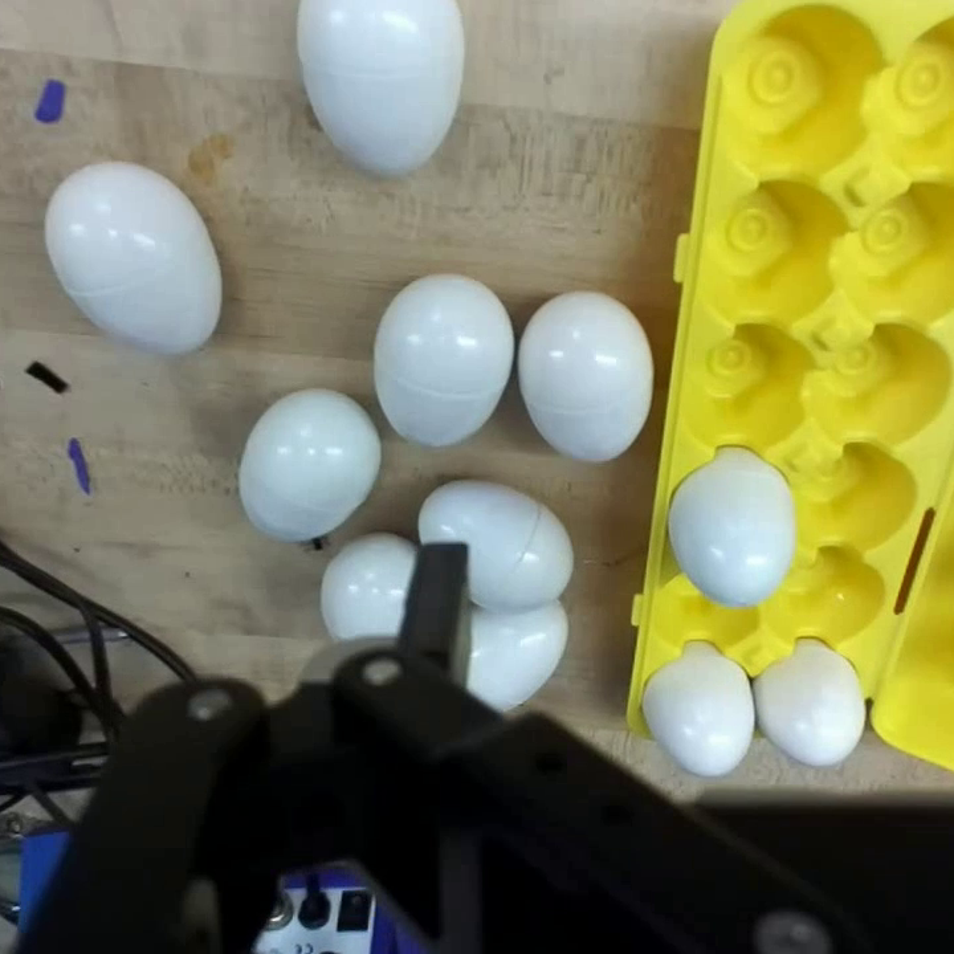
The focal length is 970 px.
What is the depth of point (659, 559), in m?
0.358
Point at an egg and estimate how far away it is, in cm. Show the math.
Location: (130, 249)
Opposite edges: (74, 301), (199, 217)
Size in the image = √((199 - 74)² + (301 - 217)²) = 151 px
Actual size ≈ 4.4 cm
Distance from the camera = focal length · actual size / size in the image = 970 · 4.4 / 151 = 28.3 cm
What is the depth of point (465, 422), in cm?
32.0
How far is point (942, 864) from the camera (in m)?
0.088
